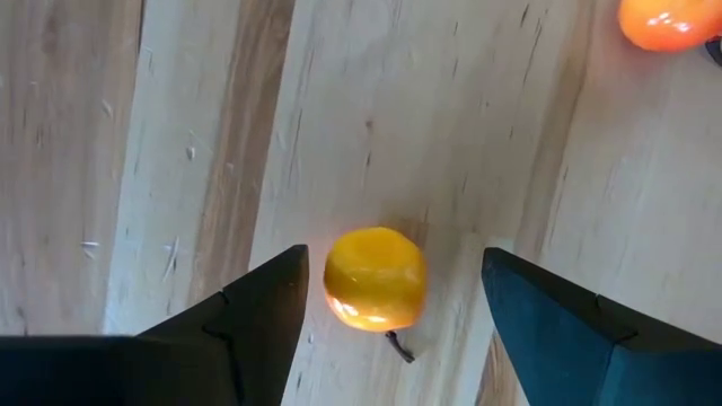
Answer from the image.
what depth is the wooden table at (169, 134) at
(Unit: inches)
The camera is 4.5 in from the wooden table at (169, 134).
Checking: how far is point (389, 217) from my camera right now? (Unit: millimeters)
Point (389, 217) sits about 123 mm away.
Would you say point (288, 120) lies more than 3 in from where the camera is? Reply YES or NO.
YES
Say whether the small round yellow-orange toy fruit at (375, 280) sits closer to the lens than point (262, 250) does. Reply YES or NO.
YES
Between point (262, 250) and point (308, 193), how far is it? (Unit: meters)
About 0.025 m.
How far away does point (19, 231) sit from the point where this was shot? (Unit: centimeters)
Close to 11.5 cm.
